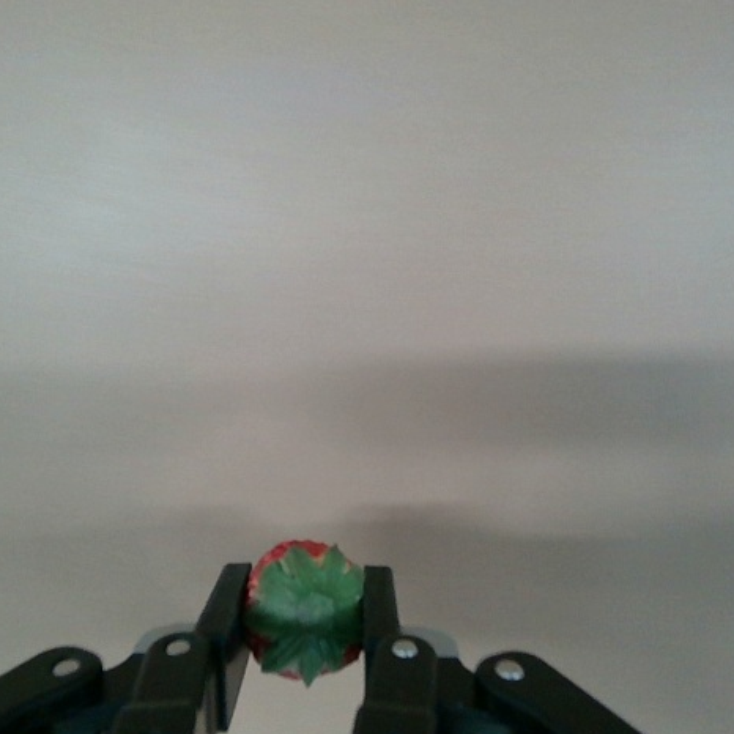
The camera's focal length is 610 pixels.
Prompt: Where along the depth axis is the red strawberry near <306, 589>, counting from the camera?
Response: Looks like 5.4 inches.

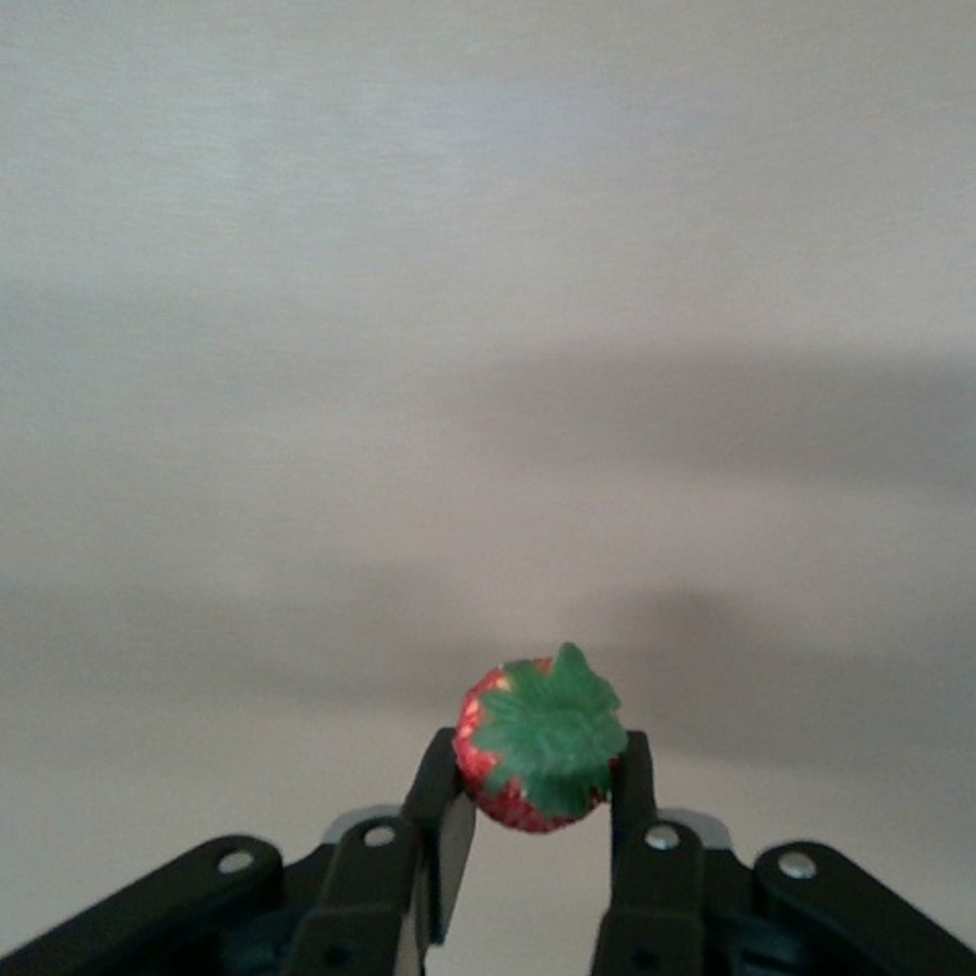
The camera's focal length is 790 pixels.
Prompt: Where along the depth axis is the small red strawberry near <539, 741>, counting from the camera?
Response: Looks like 5.4 inches.

